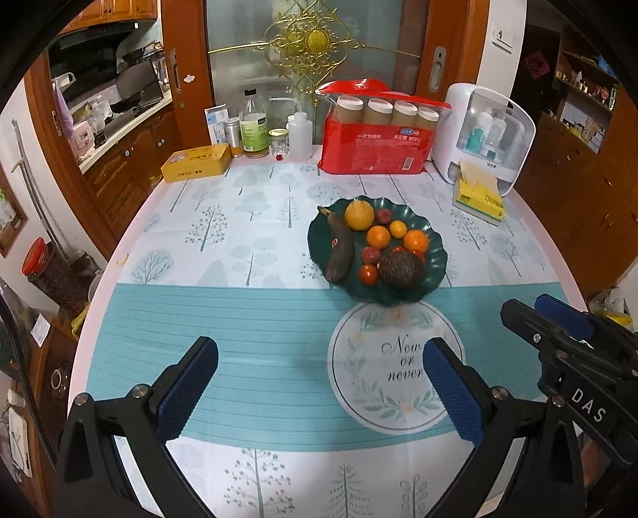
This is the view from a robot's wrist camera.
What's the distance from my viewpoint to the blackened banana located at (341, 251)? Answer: 36.6 centimetres.
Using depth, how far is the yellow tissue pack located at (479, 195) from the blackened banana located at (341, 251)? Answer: 38.8 centimetres.
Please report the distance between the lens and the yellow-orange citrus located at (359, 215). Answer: 40.6 centimetres.
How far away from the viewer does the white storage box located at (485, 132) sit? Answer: 49.2 centimetres.
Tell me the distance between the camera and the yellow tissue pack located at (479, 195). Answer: 46.7 centimetres.
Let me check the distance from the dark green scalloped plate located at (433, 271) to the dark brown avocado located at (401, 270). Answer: 8.7 centimetres.
